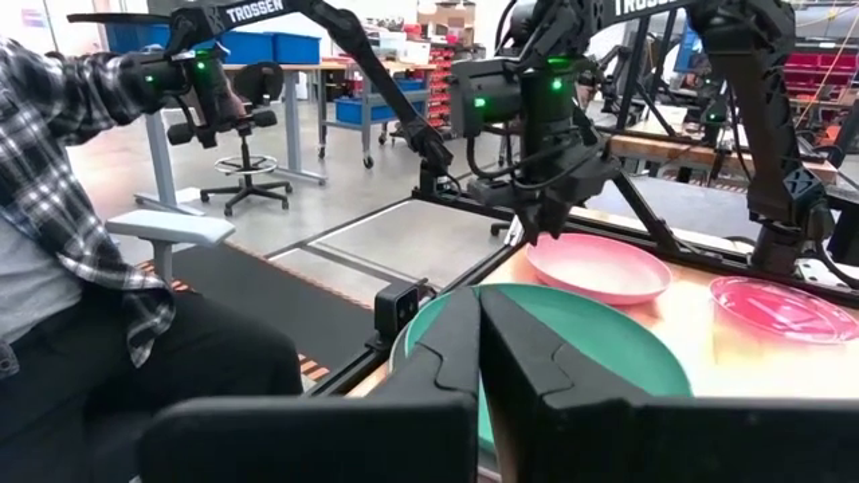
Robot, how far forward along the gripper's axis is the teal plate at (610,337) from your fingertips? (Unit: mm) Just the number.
298
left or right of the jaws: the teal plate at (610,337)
right
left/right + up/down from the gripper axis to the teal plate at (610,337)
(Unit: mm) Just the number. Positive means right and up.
181, -197
